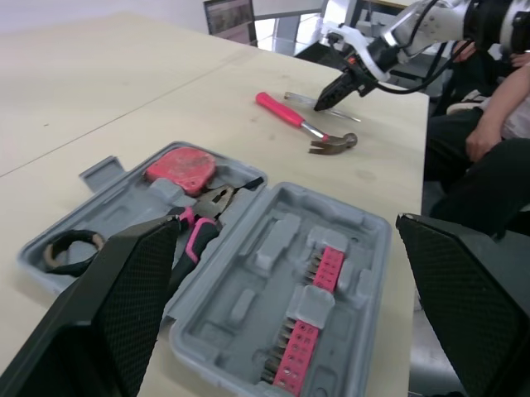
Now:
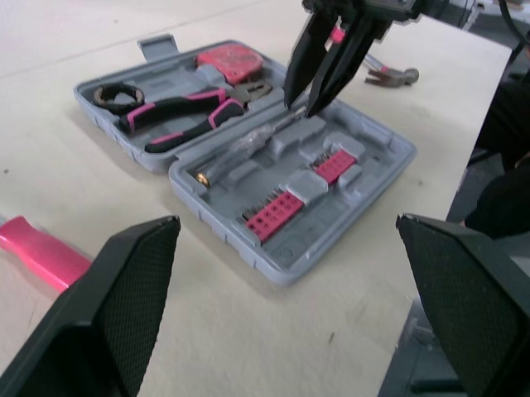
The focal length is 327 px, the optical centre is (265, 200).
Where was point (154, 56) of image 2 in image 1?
[101, 185]
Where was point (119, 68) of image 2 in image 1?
[57, 201]
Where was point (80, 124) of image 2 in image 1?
[32, 295]
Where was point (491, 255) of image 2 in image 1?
on the gripper
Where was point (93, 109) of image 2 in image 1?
[49, 279]
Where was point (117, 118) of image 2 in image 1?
hidden
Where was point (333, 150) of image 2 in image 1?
[318, 247]
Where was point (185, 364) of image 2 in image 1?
out of view
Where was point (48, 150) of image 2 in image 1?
out of view
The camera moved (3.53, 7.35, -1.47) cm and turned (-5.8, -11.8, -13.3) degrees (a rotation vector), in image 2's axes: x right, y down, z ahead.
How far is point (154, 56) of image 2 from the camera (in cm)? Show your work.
Same point in image 1: (101, 185)
Lens distortion: small
With the camera's turn undone = (101, 185) rotated by (5.8, 11.8, 13.3) degrees = (187, 126)
Shift in y = 126 - 56 = 70 px
Pixels from centre = 126 - 200 = -74 px
Depth = (focal length × move down - pixels from centre × move ahead) / shift = (327 × 7.35 - (-74) × (-1.47)) / 70 = (2403.45 - 108.78) / 70 = 2294.67 / 70 = 32.8 cm
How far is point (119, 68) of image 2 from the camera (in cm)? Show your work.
Same point in image 1: (57, 201)
Lens distortion: small
With the camera's turn undone = (57, 201) rotated by (5.8, 11.8, 13.3) degrees = (148, 133)
Shift in y = 133 - 68 = 65 px
Pixels from centre = 133 - 200 = -67 px
Depth = (focal length × move down - pixels from centre × move ahead) / shift = (327 × 7.35 - (-67) × (-1.47)) / 65 = (2403.45 - 98.49) / 65 = 2304.96 / 65 = 35.5 cm
